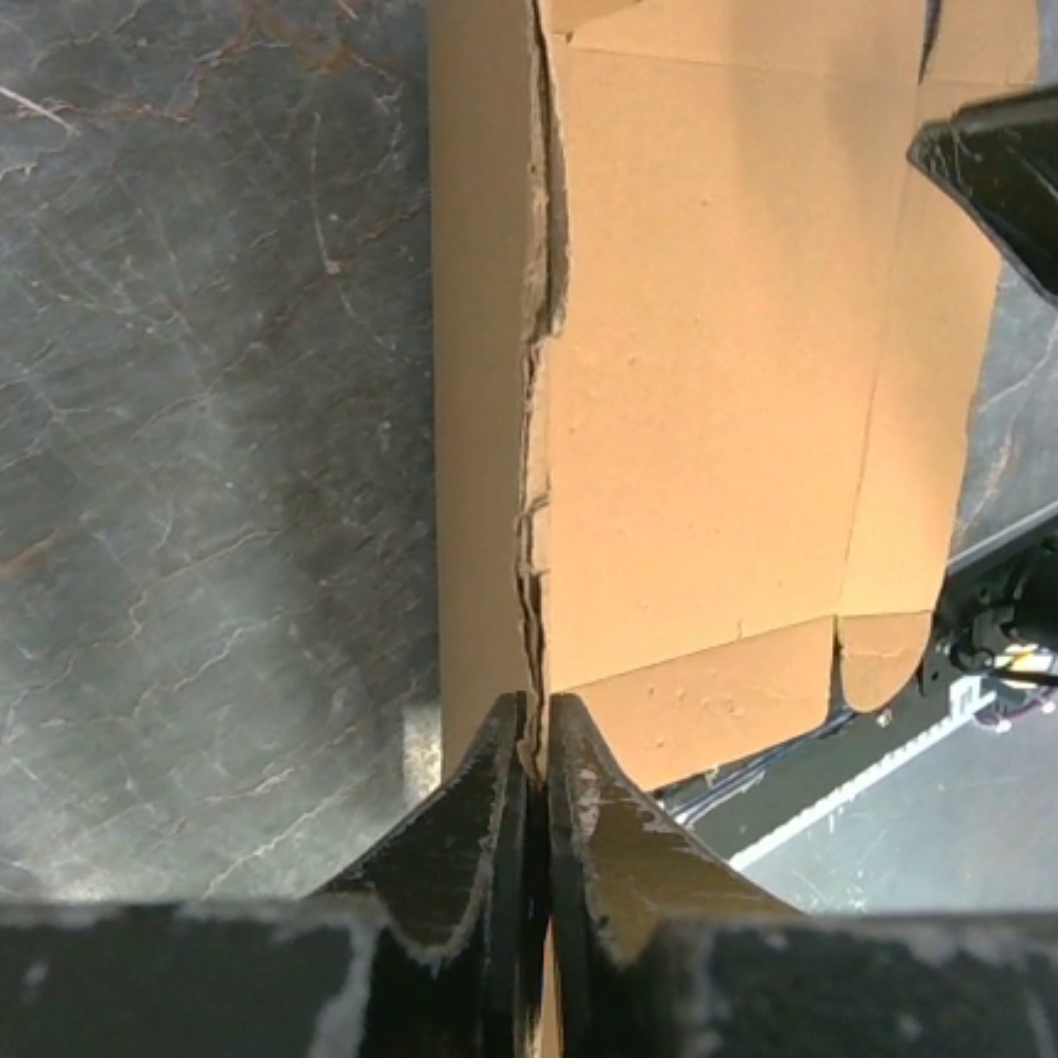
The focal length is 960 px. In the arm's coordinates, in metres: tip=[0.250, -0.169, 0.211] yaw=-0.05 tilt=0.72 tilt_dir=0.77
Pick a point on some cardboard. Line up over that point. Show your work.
Cardboard: at (716, 312)
Where the gripper would land: (216, 451)
Gap right in the image ≈ 0.203 m
Gap up in the image ≈ 0.033 m
Image right, in the arm's axes = (cos(yaw), sin(yaw)) = (cos(-0.05), sin(-0.05)) = (0.999, -0.050)
Image up, in the arm's axes = (-sin(yaw), cos(yaw)) = (0.050, 0.999)
Move = gap right × image right + gap up × image up = 0.203 × (0.999, -0.050) + 0.033 × (0.050, 0.999) = (0.204, 0.023) m
Goal = tip + move = (0.250, -0.169) + (0.204, 0.023) = (0.454, -0.146) m
Length of the move = √(0.204² + 0.023²) = 0.205 m
Lined up before moving (within 0.02 m)? 0.205 ≥ 0.02, so no
